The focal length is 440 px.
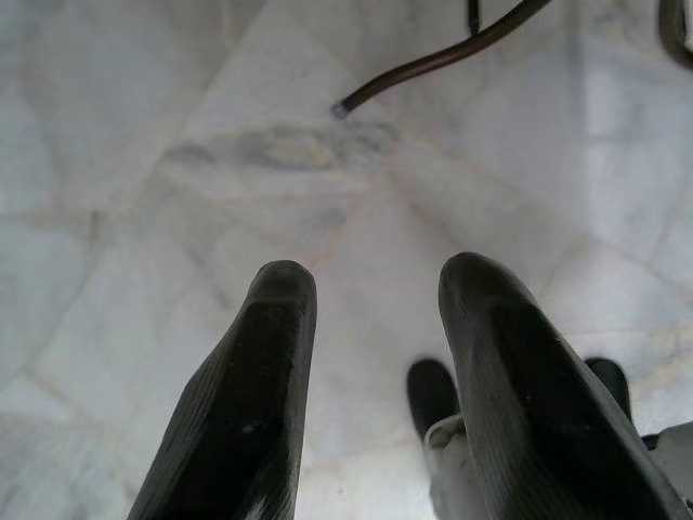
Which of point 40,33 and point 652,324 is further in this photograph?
point 40,33

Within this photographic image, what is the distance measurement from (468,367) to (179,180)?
74.2cm

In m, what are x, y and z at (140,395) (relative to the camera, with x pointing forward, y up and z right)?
(0.698, -0.214, -0.326)

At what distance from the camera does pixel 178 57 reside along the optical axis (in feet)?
2.678

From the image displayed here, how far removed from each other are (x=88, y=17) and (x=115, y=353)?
0.644 m

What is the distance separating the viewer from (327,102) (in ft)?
2.367

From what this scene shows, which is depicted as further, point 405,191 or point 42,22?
point 42,22

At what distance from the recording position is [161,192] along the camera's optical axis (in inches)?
29.36

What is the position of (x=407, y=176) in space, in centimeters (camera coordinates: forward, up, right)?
(68.5, 12.9, 9.2)

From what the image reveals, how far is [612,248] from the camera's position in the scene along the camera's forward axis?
2.129 ft

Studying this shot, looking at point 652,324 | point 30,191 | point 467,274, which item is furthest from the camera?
point 30,191

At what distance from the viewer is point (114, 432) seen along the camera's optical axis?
697mm

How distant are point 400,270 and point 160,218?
402 mm

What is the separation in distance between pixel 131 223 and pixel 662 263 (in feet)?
2.720

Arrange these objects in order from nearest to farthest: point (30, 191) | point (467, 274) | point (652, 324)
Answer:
1. point (467, 274)
2. point (652, 324)
3. point (30, 191)

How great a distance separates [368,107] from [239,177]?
235 millimetres

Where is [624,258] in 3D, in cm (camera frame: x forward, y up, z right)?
(64.6, 0.2, 40.5)

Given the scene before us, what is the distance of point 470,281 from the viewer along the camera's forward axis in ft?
0.291

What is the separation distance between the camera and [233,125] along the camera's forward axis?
745 millimetres

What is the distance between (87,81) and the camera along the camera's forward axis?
83.3cm

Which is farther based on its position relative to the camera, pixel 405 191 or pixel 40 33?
pixel 40 33

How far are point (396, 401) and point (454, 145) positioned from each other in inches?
15.55

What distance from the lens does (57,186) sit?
79.6 cm
